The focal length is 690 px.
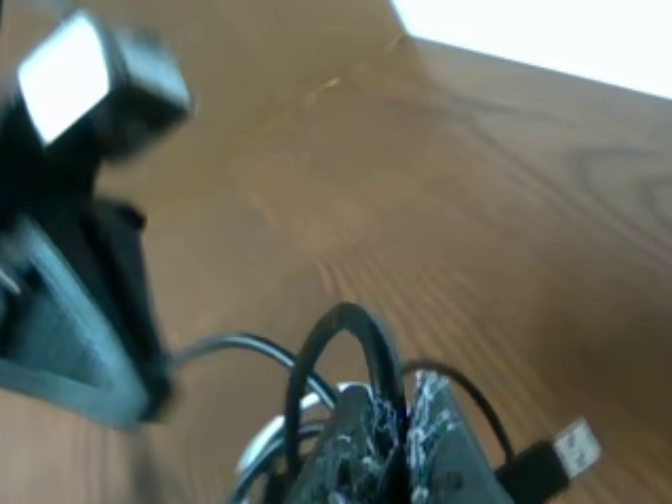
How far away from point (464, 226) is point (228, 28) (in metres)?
0.53

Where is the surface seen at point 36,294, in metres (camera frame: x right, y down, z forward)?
(-0.096, 0.013, 0.228)

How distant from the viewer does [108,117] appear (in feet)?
0.77

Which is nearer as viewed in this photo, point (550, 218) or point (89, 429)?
point (550, 218)

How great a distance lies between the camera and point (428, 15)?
0.95 meters

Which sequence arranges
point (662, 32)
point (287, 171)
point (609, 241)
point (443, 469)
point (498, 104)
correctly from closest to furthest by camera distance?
point (443, 469) < point (609, 241) < point (662, 32) < point (498, 104) < point (287, 171)

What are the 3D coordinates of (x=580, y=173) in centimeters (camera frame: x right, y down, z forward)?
(21.8, -6.9, 59.2)

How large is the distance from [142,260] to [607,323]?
32.8 cm

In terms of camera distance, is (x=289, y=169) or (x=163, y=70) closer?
(x=163, y=70)

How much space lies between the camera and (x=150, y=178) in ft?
3.36

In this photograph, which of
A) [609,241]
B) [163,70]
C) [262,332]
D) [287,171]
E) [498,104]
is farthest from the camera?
[287,171]

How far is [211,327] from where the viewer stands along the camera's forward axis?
0.71m

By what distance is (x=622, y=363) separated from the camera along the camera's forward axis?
17.03 inches

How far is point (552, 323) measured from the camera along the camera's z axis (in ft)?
1.60

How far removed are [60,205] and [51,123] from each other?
3.3 centimetres

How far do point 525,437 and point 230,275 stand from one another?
42.4 centimetres

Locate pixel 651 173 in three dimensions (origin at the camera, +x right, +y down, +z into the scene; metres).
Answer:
(0.261, -0.064, 0.546)

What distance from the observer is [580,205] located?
56.2cm

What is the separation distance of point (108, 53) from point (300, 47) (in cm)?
81.8

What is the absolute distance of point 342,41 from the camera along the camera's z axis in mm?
1022

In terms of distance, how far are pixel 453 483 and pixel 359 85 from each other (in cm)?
97.5

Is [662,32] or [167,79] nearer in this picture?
[167,79]

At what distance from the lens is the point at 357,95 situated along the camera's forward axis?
98.0 centimetres
